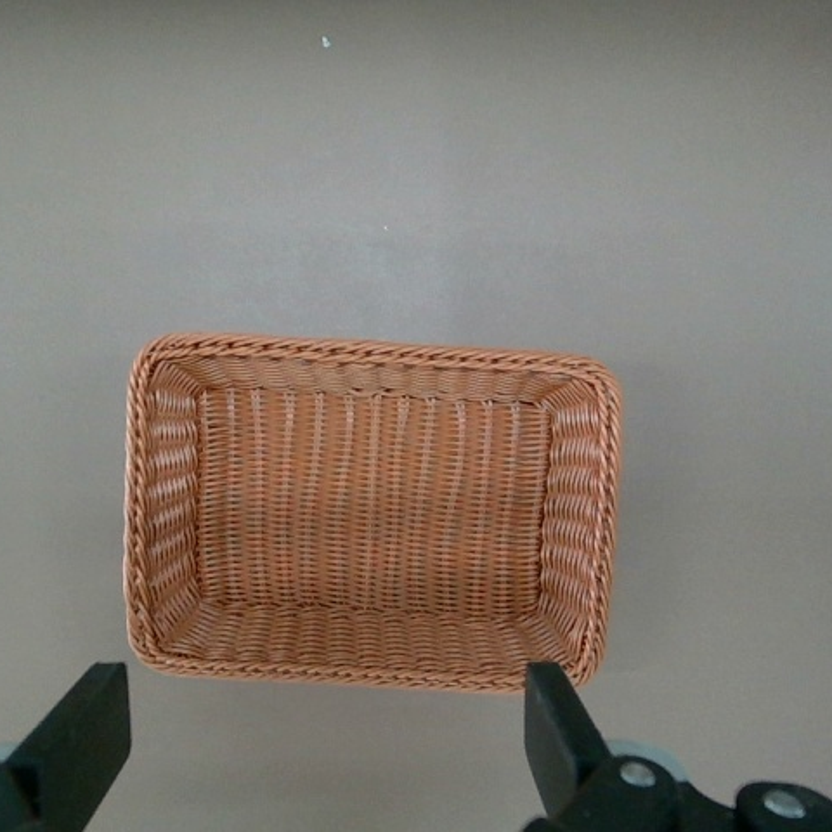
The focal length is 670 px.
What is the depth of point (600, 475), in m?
0.47
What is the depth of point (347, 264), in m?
0.52
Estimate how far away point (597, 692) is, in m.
0.55
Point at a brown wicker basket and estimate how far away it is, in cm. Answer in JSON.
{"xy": [368, 512], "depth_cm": 52.9}
